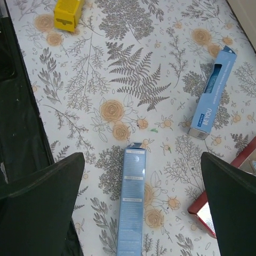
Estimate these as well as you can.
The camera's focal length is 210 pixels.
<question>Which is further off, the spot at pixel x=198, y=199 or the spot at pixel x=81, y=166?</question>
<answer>spot at pixel x=198, y=199</answer>
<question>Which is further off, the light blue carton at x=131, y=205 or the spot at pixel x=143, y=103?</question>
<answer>spot at pixel x=143, y=103</answer>
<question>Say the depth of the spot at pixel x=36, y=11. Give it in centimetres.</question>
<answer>41.1</answer>
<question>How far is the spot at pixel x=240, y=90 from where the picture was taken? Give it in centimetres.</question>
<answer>38.3</answer>
